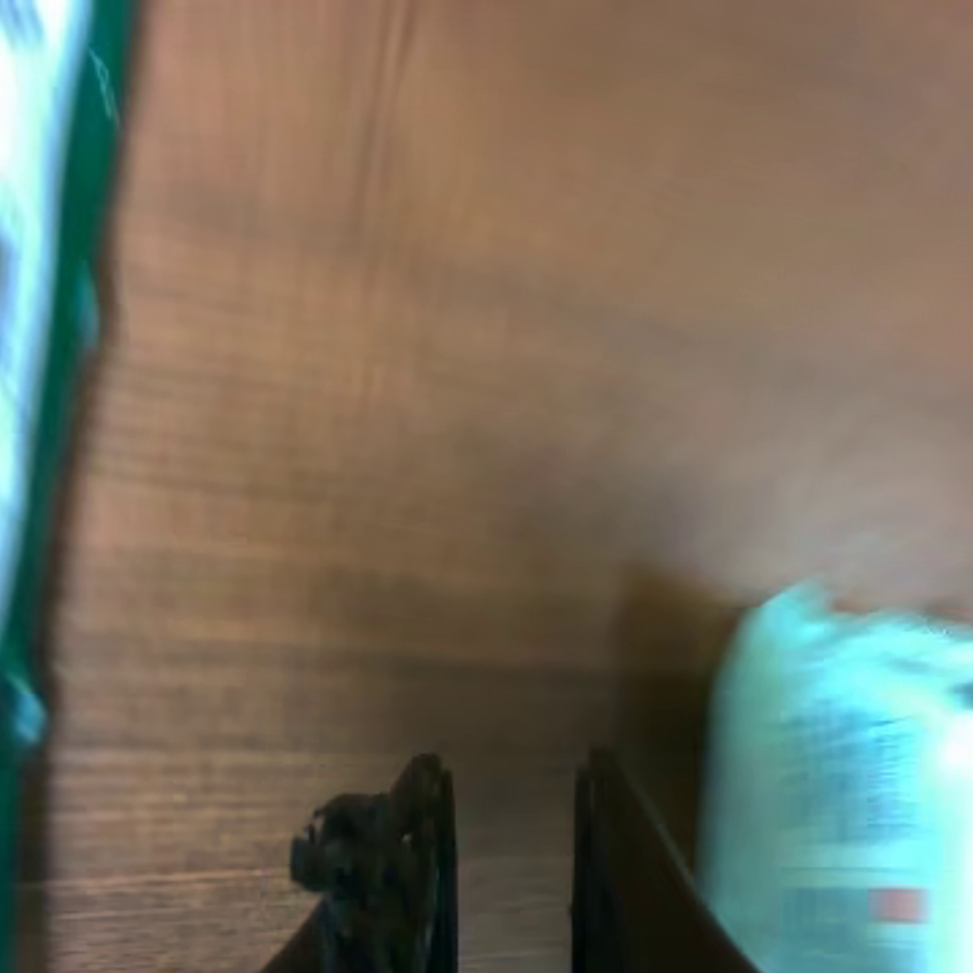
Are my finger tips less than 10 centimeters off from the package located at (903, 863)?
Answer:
Yes.
